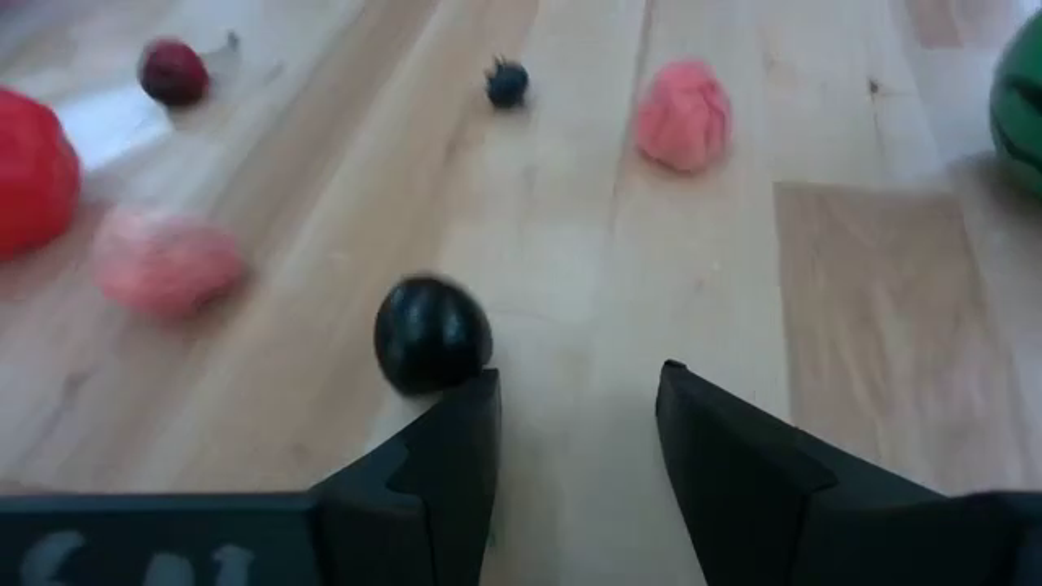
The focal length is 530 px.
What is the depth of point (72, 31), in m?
0.24
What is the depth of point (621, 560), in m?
0.10
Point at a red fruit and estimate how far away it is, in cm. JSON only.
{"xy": [38, 155], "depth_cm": 14.1}
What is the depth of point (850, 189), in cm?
14.7
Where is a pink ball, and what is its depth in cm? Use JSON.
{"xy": [686, 104], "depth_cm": 14.5}
